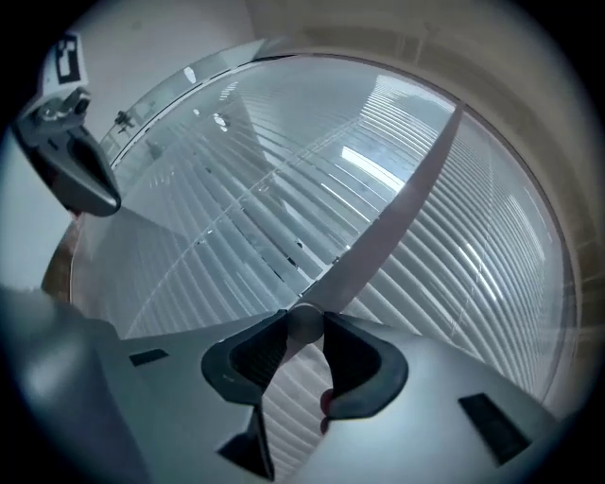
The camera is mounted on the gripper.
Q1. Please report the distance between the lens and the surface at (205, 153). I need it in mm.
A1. around 220 mm

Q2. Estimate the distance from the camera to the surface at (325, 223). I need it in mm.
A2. around 146 mm

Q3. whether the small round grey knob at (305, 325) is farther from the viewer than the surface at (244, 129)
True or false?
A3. false

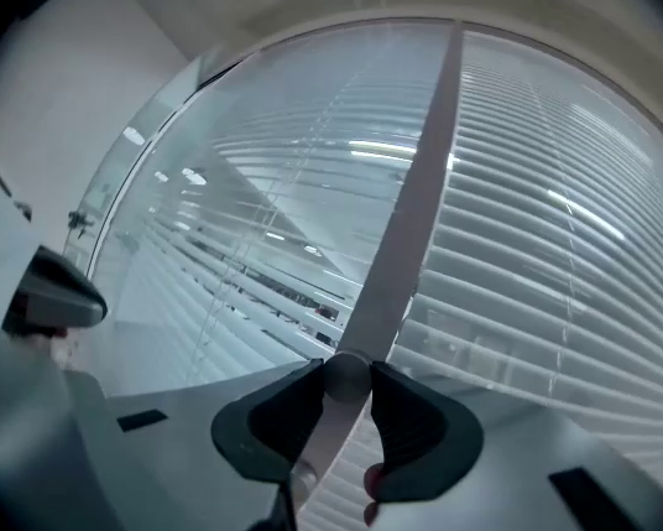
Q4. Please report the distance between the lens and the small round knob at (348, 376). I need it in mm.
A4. around 104 mm

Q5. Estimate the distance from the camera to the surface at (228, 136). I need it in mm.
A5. around 324 mm

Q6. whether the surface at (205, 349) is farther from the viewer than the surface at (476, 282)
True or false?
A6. true

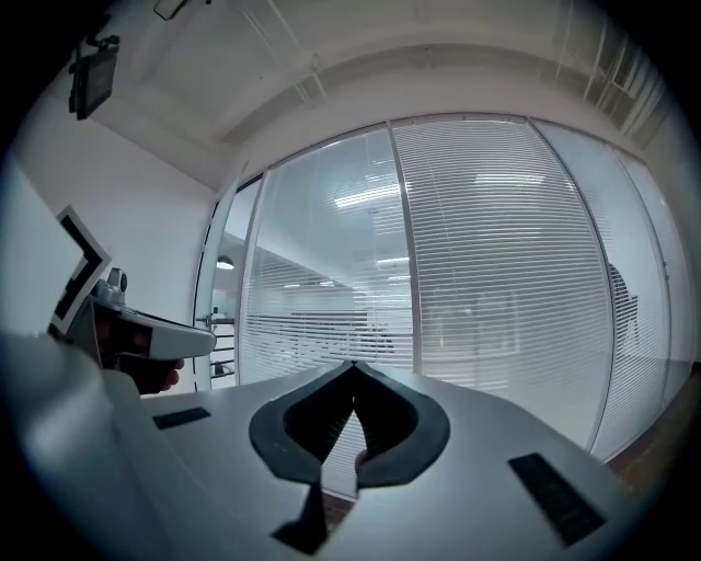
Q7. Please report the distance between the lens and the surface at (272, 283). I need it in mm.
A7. around 905 mm

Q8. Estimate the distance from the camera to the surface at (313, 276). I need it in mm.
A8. around 817 mm

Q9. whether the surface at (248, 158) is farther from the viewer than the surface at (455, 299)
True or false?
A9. true

